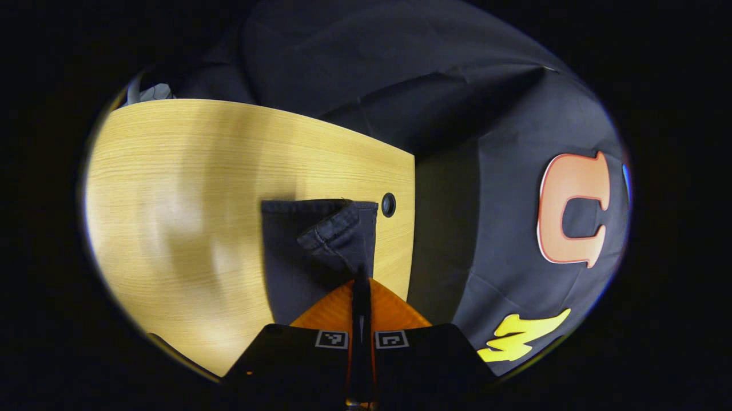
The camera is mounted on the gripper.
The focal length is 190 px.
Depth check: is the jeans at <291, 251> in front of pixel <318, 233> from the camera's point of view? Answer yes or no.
No

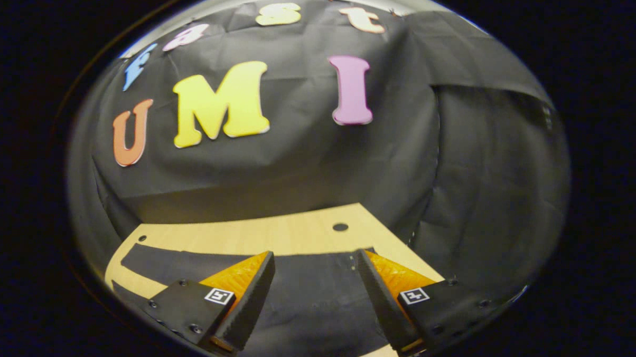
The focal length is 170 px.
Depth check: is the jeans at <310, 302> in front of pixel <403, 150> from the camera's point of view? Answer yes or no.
Yes

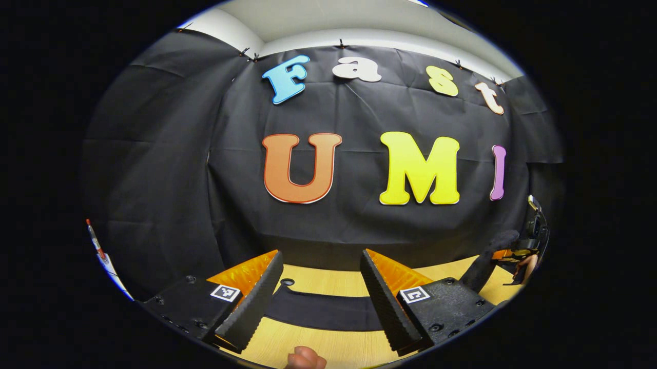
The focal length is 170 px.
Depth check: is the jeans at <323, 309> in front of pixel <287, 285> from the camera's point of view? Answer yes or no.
Yes

